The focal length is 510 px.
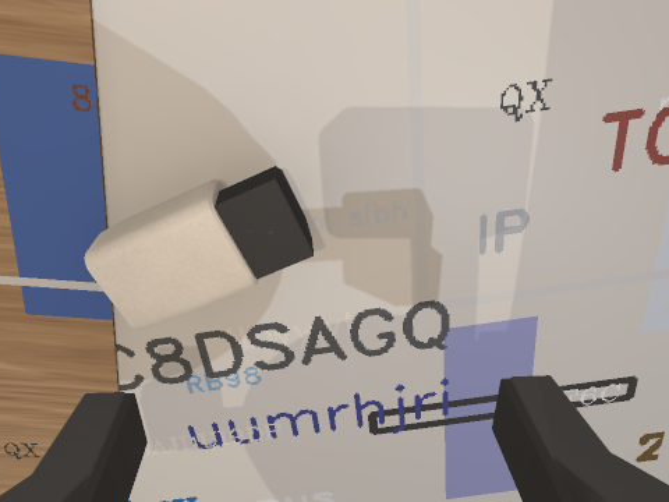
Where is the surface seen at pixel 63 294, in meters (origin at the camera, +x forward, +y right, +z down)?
(0.124, -0.068, 0.011)

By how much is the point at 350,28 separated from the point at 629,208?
0.08 m

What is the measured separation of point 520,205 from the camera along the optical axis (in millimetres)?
126

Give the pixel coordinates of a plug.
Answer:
(200, 247)

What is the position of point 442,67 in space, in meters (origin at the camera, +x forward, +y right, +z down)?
(0.109, 0.023, -0.039)

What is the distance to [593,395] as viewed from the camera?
0.16 m

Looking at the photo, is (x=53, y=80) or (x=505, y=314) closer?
(x=53, y=80)

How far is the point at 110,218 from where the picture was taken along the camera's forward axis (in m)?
0.12

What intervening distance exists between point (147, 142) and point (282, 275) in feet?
0.15

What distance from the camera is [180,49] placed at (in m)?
0.10

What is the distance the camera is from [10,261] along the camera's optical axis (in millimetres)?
119

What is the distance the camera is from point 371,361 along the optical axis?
5.69 inches

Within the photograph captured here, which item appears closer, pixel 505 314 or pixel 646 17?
pixel 646 17

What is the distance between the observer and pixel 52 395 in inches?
5.46

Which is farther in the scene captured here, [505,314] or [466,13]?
[505,314]

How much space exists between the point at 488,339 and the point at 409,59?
0.08 meters

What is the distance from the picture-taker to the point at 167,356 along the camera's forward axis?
13.8cm

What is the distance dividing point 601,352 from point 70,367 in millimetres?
149
